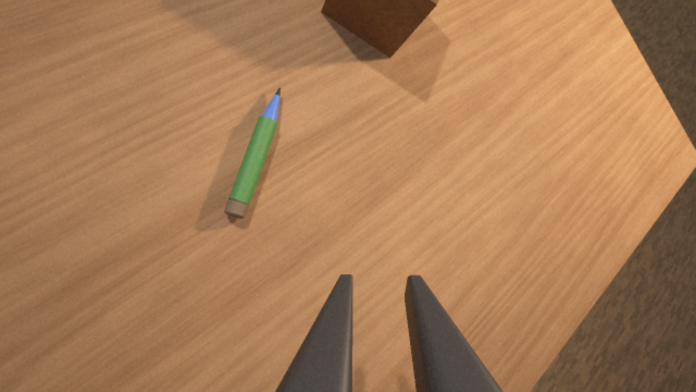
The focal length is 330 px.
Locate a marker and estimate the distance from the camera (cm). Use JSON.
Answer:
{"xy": [254, 160], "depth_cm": 19.7}

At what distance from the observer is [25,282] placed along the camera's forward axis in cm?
16.3

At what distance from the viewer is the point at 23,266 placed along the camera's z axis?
164mm

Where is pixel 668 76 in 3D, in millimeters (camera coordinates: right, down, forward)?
(1846, -686, 1921)

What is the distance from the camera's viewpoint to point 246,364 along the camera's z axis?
0.191 meters

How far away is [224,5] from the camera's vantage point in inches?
8.56

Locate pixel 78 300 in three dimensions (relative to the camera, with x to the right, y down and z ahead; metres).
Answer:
(-0.137, 0.053, 0.169)

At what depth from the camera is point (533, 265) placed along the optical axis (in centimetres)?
27.6

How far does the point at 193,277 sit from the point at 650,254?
7.068ft

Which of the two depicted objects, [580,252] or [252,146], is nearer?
[252,146]

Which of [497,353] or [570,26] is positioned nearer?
[497,353]

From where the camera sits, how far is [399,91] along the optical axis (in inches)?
10.04

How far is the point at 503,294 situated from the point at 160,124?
0.882 ft

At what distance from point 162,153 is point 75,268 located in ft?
0.237

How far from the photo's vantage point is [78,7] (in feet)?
0.617

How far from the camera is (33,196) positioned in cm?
16.9

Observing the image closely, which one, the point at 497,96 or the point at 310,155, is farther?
the point at 497,96

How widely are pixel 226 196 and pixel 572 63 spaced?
1.147ft
